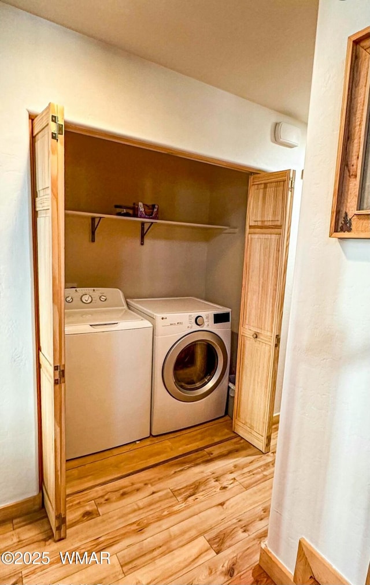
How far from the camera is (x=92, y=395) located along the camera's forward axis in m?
2.13

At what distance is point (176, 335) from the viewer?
2.40 metres

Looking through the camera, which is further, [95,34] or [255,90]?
[255,90]

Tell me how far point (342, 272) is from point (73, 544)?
5.74 ft

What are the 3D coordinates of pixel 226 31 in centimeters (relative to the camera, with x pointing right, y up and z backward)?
(19, 119, -146)

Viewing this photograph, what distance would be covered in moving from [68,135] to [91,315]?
4.44ft

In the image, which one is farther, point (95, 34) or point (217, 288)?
point (217, 288)

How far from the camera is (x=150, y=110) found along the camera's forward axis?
1.77 meters

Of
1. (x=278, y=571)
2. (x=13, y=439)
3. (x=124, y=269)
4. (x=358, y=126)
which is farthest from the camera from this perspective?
(x=124, y=269)

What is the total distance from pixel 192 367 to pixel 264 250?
3.65ft

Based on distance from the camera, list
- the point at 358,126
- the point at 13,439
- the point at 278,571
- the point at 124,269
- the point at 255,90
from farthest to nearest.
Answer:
the point at 124,269 > the point at 255,90 > the point at 13,439 > the point at 278,571 > the point at 358,126

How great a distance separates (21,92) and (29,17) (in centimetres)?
32

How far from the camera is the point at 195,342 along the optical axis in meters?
2.56

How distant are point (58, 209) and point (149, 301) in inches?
62.3

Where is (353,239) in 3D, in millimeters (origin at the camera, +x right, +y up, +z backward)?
(560, 175, -1070)

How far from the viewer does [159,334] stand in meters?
2.32

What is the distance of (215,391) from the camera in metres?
2.70

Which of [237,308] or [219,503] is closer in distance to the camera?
[219,503]

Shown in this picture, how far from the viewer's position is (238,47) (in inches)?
61.9

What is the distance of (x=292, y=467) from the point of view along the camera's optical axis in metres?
1.33

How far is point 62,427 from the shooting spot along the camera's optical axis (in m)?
1.47

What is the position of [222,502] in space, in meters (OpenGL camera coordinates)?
(0.22, -1.22, -1.87)

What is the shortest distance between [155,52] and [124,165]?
45.1 inches
